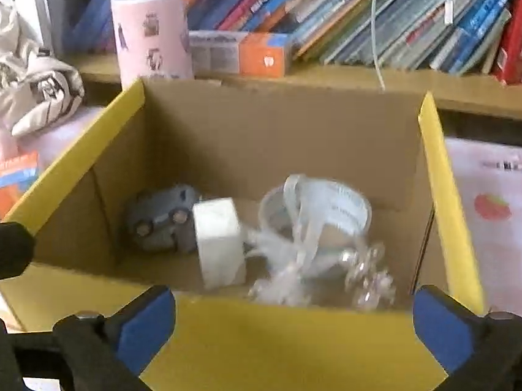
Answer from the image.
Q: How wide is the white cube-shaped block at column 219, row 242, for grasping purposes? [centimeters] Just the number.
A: 3
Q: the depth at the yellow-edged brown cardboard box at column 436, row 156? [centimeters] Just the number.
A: 28
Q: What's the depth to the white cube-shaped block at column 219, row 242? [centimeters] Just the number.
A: 30
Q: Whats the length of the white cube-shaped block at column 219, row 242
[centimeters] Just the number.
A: 6
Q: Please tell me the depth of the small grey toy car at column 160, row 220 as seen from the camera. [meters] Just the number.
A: 0.33
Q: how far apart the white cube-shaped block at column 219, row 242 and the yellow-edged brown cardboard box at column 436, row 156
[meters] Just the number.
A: 0.15
